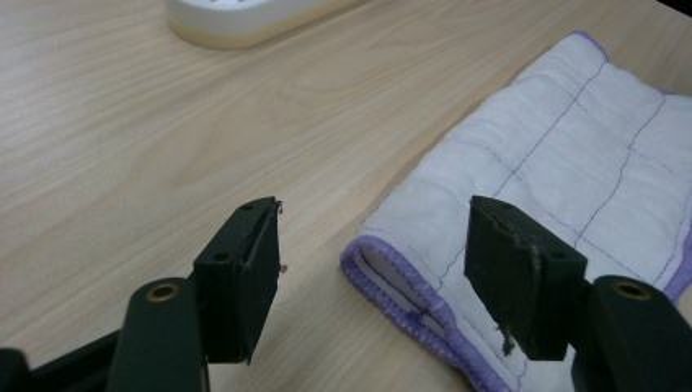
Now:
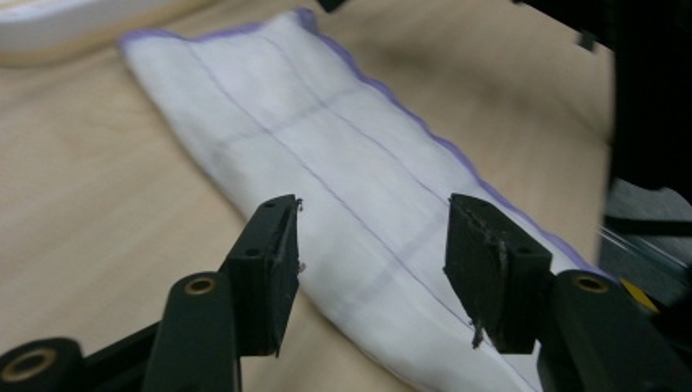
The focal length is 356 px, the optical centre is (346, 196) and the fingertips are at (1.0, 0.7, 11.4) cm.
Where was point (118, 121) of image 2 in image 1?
[304, 97]
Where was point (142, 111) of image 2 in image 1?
[326, 90]
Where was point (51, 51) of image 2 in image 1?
[251, 35]
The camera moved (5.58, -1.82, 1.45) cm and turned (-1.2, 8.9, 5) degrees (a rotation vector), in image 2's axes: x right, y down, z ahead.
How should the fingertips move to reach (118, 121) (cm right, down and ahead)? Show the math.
In image 1: (304, 97)
Lens distortion: small
Without the rotation = (304, 97) rotated by (1.2, -8.9, -5) degrees = (237, 92)
Disparity in x = 237 − 118 = 119 px
Pixels from centre = 237 − 346 = -109 px
Depth = (focal length × move right − pixels from centre × move ahead) ÷ disparity = (356 × 5.58 − (-109) × 1.45) ÷ 119 = (1986.48 − (-158.05)) ÷ 119 = 2144.53 ÷ 119 = 18.0 cm
Right of the camera = (x − centre x) × depth ÷ focal length = (118 − 346) × 18.0 ÷ 356 = -11.5 cm
Down from the camera = (y − centre y) × depth ÷ focal length = (121 − 196) × 18.0 ÷ 356 = -3.8 cm
Offset = (right, down, depth) − fingertips = (-11.5, -3.8, 18.0) − (1.0, 0.7, 11.4) = (-12.5, -4.5, 6.6) cm
Between the fingers? no
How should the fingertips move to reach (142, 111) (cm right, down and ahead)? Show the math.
In image 1: (326, 90)
Lens distortion: small
Without the rotation = (326, 90) rotated by (1.2, -8.9, -5) degrees = (259, 84)
Disparity in x = 259 − 142 = 117 px
Pixels from centre = 259 − 346 = -87 px
Depth = (focal length × move right − pixels from centre × move ahead) ÷ disparity = (356 × 5.58 − (-87) × 1.45) ÷ 117 = (1986.48 − (-126.15)) ÷ 117 = 2112.63 ÷ 117 = 18.1 cm
Right of the camera = (x − centre x) × depth ÷ focal length = (142 − 346) × 18.1 ÷ 356 = -10.4 cm
Down from the camera = (y − centre y) × depth ÷ focal length = (111 − 196) × 18.1 ÷ 356 = -4.3 cm
Offset = (right, down, depth) − fingertips = (-10.4, -4.3, 18.1) − (1.0, 0.7, 11.4) = (-11.4, -5.0, 6.7) cm
Between the fingers? no
